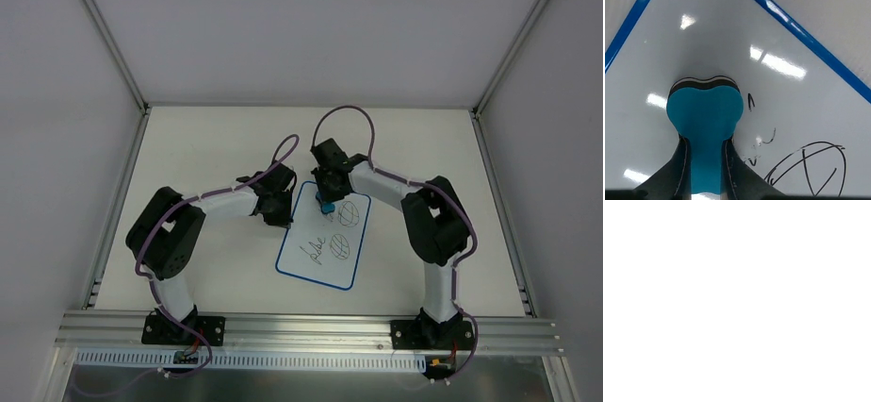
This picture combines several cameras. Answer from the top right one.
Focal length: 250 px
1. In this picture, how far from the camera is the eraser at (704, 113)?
I'd say 14 centimetres.
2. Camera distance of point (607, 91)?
Close to 16 centimetres.
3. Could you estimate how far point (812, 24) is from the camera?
Around 16 centimetres.
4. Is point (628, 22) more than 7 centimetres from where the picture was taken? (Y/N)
Y
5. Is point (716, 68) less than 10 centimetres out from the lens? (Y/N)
N
